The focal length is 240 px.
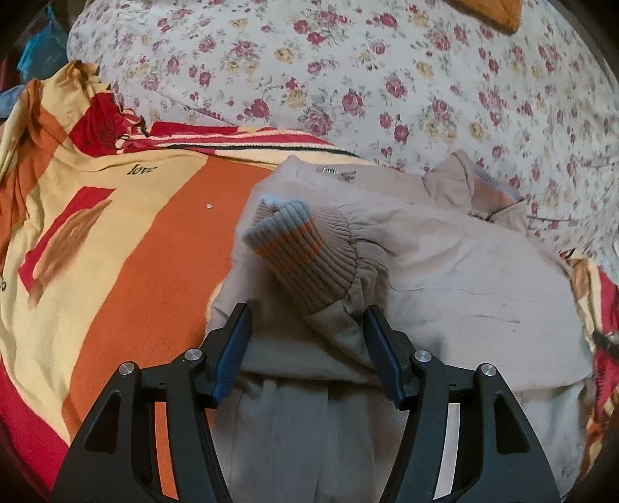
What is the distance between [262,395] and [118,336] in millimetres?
101

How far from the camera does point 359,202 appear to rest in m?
0.18

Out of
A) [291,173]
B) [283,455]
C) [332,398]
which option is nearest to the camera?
[283,455]

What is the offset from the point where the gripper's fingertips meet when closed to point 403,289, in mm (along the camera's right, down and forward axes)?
(63, -11, 15)

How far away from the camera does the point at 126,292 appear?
0.13 meters

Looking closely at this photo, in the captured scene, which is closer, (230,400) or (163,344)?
(230,400)

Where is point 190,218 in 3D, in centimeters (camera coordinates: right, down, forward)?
(-9.6, -2.9, 17.9)

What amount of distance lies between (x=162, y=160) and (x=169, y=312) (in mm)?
202

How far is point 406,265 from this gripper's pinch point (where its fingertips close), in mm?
79

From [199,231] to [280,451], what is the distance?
158mm

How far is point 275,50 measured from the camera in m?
0.21

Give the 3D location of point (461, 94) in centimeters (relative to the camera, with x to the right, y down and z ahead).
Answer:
(20.0, -20.6, 20.7)

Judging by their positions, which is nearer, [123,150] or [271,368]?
[271,368]

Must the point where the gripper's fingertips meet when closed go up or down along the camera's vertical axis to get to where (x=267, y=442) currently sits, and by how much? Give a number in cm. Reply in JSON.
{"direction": "down", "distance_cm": 5.0}

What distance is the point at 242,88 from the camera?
23.6 cm

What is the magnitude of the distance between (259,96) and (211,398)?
29.8 cm

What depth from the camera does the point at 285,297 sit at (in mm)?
117

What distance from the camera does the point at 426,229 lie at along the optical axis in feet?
0.56

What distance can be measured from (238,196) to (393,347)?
0.591ft

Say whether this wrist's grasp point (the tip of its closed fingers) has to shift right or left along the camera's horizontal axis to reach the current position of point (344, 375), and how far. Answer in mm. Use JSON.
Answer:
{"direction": "right", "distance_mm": 18}

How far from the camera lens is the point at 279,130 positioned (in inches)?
10.01

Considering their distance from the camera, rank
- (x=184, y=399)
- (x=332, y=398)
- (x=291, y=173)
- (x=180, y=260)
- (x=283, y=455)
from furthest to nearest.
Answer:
(x=291, y=173) > (x=180, y=260) > (x=332, y=398) > (x=283, y=455) > (x=184, y=399)

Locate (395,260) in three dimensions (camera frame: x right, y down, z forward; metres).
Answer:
(0.061, 0.005, 0.154)

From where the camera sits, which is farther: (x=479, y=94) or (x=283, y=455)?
(x=479, y=94)

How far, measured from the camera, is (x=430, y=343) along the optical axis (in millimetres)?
126

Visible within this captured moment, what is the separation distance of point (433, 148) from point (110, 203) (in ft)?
1.19

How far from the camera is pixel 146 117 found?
26.0cm
